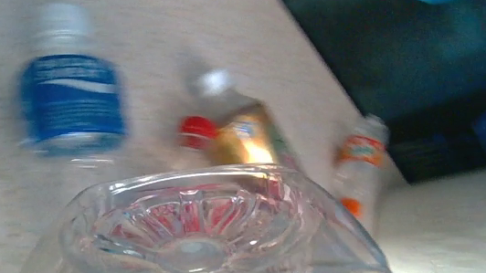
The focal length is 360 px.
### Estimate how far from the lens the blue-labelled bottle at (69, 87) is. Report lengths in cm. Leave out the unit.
19.4

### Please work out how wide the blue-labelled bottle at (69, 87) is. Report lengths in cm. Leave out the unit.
5.3

